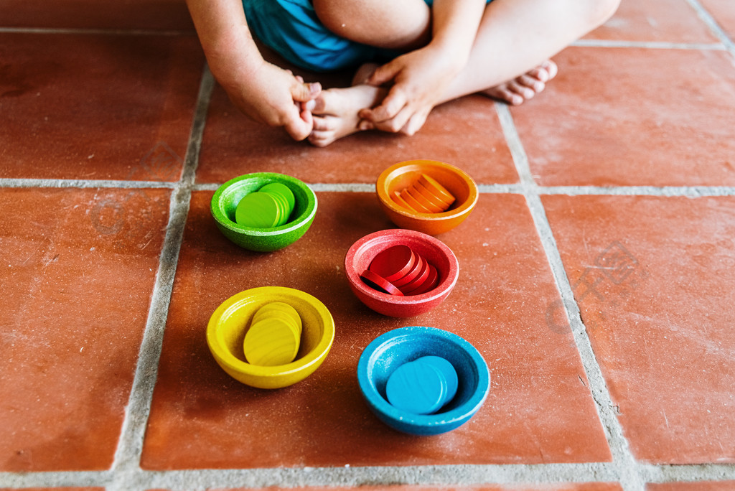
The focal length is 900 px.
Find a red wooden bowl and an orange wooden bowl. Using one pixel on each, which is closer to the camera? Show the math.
Red wooden bowl: at (418, 246), depth ≈ 69.0 cm
Orange wooden bowl: at (440, 176), depth ≈ 76.2 cm
Compare the depths: 69.0 < 76.2
Closer to the camera: red wooden bowl
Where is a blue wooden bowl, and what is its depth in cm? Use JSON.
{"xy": [413, 350], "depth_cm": 62.6}
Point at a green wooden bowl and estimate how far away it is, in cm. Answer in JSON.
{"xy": [263, 235], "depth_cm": 67.4}
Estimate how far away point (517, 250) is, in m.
0.738
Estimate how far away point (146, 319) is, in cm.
65.9
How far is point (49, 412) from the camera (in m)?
0.600
